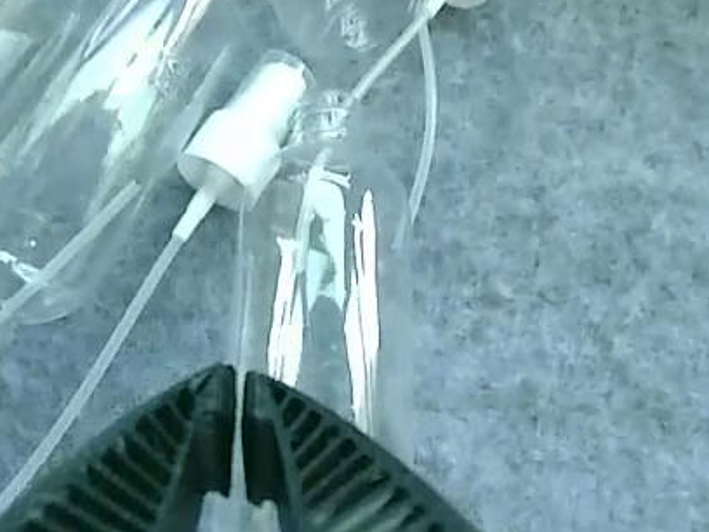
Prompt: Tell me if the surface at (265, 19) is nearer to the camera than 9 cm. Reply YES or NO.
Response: NO

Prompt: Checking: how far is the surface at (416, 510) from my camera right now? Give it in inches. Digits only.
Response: 3.8

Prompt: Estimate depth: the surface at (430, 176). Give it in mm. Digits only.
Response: 218

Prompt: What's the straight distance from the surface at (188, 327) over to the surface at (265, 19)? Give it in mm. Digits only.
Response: 96

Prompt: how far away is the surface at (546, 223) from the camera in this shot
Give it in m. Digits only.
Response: 0.218

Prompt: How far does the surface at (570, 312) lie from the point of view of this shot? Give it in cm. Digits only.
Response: 21.0

